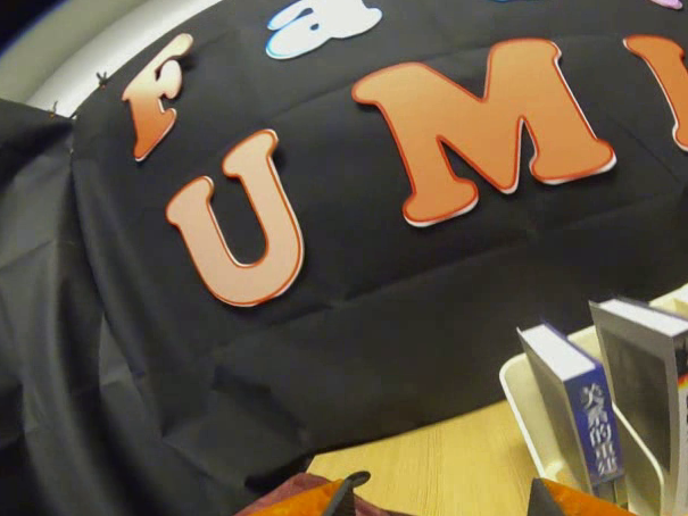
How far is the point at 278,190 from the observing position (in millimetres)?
487

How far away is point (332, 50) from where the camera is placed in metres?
0.458

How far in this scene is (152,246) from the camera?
0.566 metres

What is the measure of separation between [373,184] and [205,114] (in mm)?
321

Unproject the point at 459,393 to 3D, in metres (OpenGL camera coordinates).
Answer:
(0.158, -0.215, -0.456)

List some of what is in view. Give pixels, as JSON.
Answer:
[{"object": "blue book", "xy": [578, 414]}, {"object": "grey book", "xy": [657, 408]}, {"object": "desk", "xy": [436, 459]}]

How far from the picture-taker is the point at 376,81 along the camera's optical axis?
43.5 cm

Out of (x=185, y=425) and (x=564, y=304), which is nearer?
(x=564, y=304)

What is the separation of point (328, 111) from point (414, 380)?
0.435m

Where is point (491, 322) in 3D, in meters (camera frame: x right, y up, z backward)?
(0.190, -0.092, -0.433)

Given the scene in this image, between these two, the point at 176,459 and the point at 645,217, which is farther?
the point at 176,459

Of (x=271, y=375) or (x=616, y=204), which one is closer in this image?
(x=616, y=204)

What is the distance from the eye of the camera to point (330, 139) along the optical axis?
1.530ft

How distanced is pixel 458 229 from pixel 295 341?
0.925 feet

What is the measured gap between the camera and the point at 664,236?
35.6 cm

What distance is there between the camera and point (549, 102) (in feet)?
1.255

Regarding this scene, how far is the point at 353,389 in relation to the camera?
0.488 metres

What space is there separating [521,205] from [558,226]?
0.190ft
